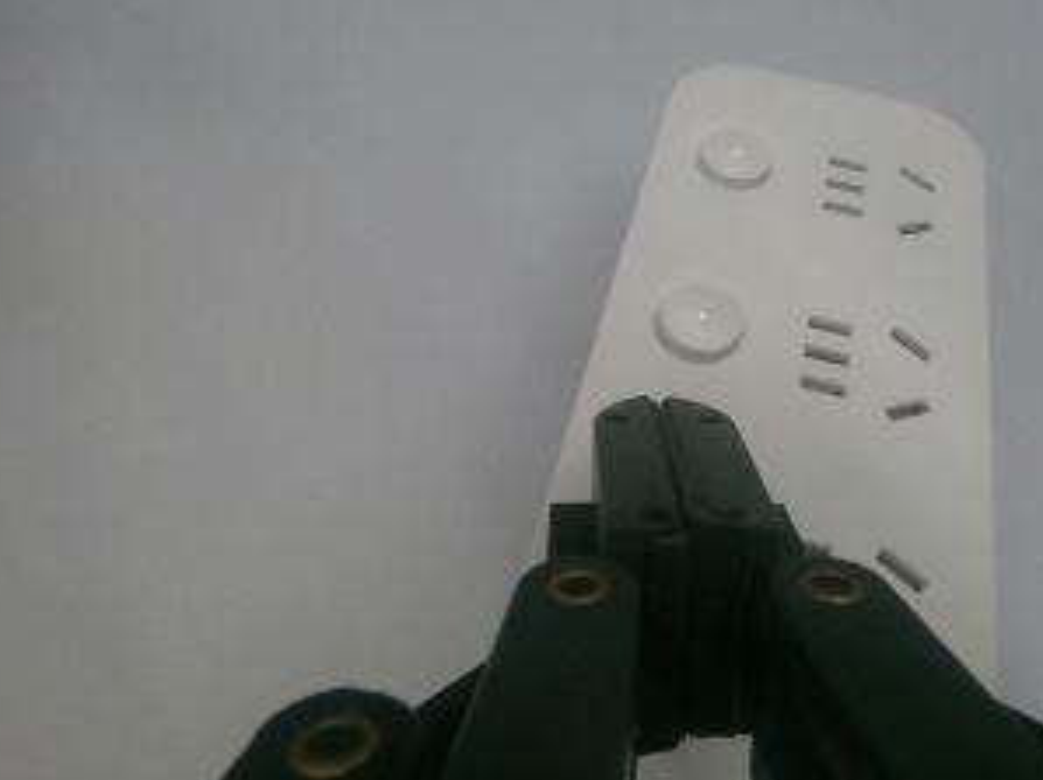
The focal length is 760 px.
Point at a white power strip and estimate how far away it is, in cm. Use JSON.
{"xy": [799, 302], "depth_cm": 13.6}
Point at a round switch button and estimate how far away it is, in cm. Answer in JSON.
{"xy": [701, 320], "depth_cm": 13.0}
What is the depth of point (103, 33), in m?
0.209
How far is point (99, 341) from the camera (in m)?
0.159
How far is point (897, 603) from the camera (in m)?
0.067
